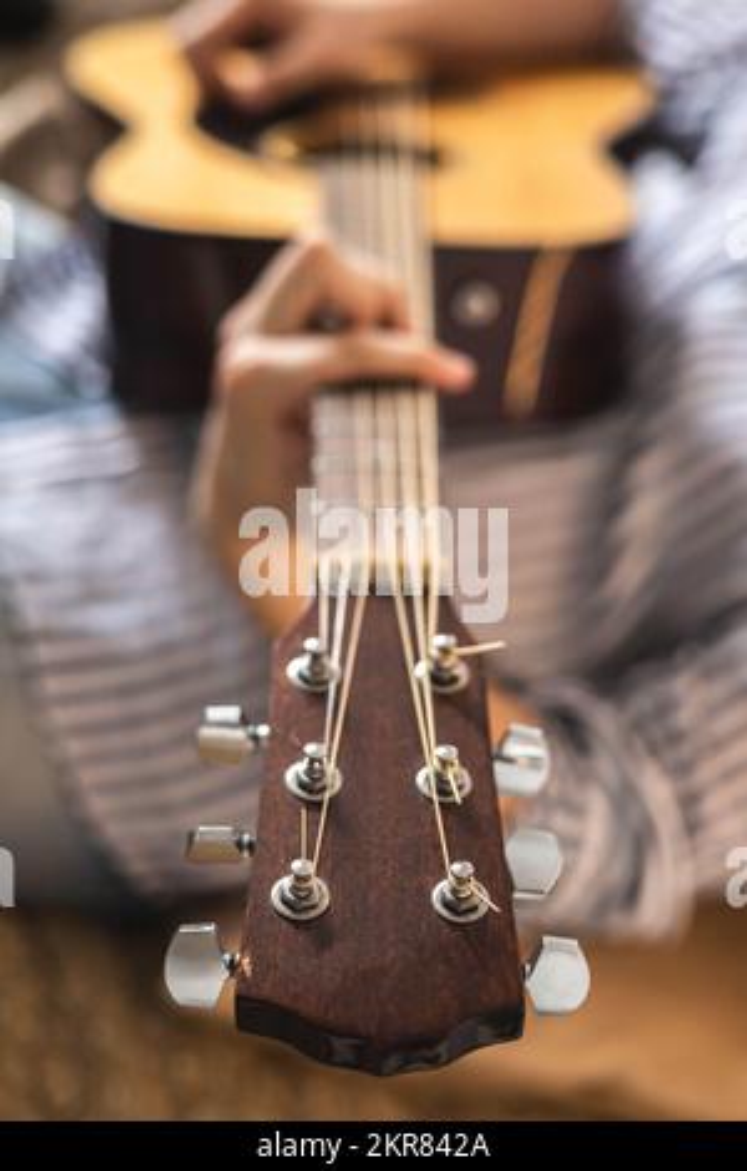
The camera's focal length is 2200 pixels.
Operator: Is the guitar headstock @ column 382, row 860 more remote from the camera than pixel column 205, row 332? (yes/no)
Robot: no
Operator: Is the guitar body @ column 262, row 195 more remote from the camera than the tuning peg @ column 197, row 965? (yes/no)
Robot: yes
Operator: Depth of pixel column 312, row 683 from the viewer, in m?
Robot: From the lens, pixel column 312, row 683 is about 0.719 m away.
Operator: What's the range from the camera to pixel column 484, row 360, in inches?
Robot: The depth of pixel column 484, row 360 is 41.3 in.
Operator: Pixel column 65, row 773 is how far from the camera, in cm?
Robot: The camera is separated from pixel column 65, row 773 by 99.3 cm.
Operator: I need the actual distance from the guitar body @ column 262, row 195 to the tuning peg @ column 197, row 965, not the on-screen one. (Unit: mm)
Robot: The 3D distance between the guitar body @ column 262, row 195 and the tuning peg @ column 197, row 965 comes to 520 mm.
